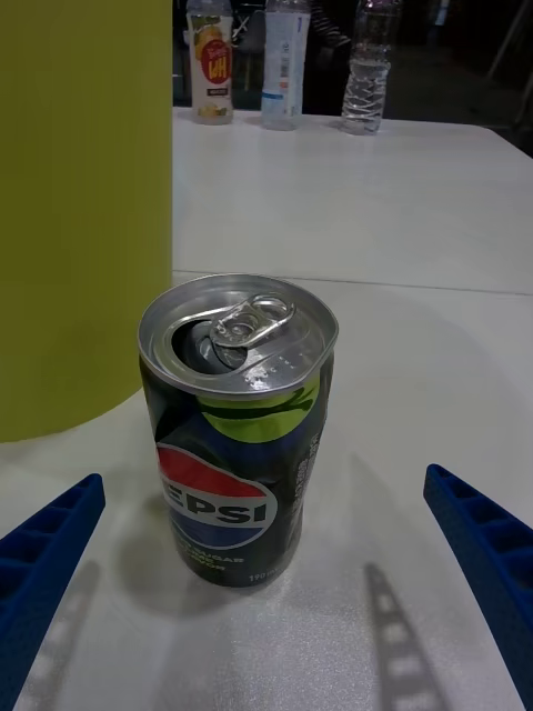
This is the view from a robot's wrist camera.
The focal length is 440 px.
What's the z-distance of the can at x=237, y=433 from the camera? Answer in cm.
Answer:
About 10.3 cm.
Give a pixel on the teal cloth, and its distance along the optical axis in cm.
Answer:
Not in the image.
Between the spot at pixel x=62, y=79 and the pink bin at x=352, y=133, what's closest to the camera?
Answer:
No pink bin in this image.
